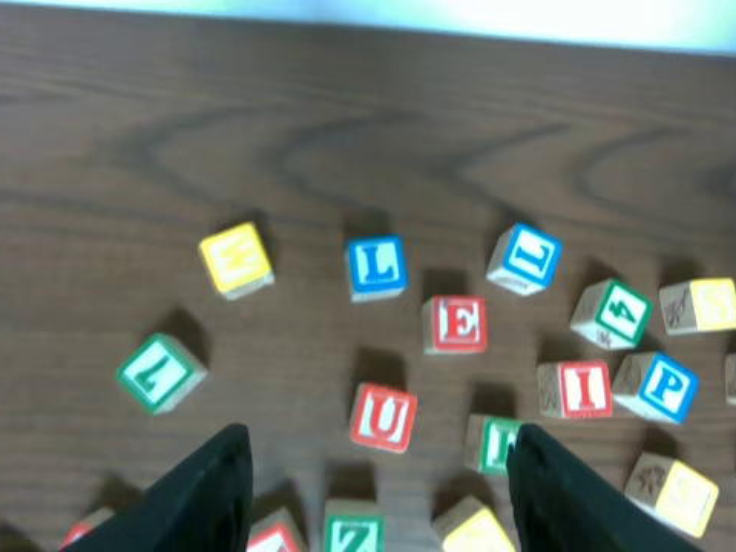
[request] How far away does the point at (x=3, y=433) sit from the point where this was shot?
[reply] 26.9 cm
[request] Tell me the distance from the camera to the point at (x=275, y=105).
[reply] 32.5 cm
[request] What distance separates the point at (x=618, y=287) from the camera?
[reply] 29.0 cm
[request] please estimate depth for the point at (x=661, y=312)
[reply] 32.2 cm
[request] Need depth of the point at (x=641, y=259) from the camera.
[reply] 32.9 cm
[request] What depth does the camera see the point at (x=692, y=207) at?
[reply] 34.1 cm
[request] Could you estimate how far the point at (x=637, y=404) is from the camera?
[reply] 29.0 cm
